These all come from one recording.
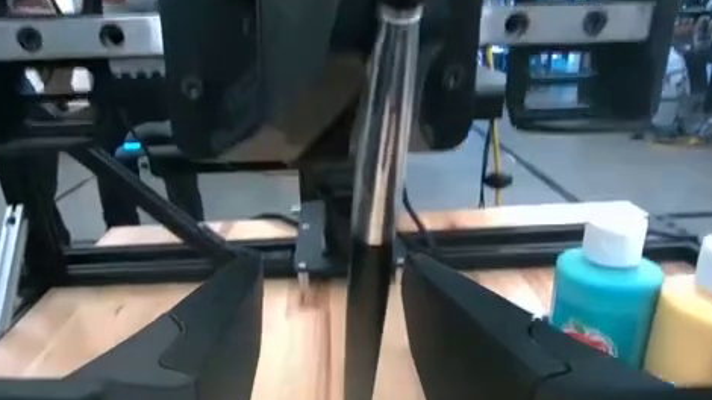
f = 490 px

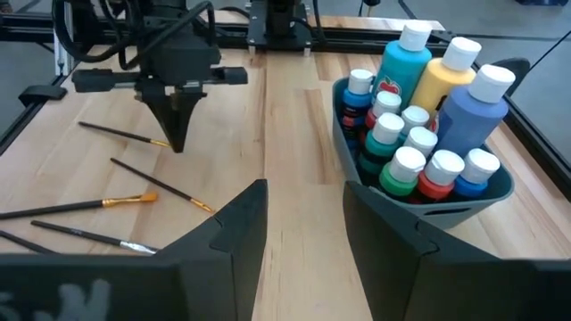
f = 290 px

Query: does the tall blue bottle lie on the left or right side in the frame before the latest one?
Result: Right.
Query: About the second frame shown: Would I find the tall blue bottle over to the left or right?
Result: Right.
